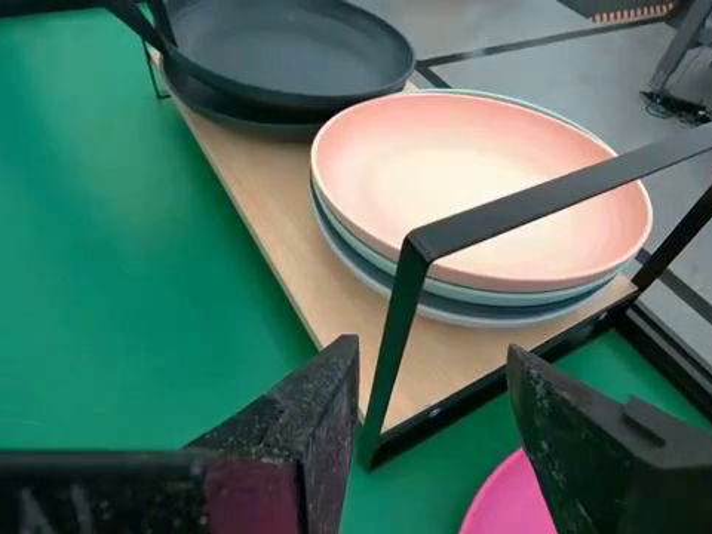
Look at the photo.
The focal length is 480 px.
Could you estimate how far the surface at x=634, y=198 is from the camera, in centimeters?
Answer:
roughly 25.4 centimeters
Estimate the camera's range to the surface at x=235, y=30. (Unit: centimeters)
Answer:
roughly 38.5 centimeters
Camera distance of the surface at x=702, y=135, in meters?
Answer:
roughly 0.162 meters
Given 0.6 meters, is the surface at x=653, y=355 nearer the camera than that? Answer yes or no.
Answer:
yes
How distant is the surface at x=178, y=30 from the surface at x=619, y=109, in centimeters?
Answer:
roughly 227.2 centimeters
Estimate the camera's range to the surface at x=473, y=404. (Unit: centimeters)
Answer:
roughly 27.7 centimeters
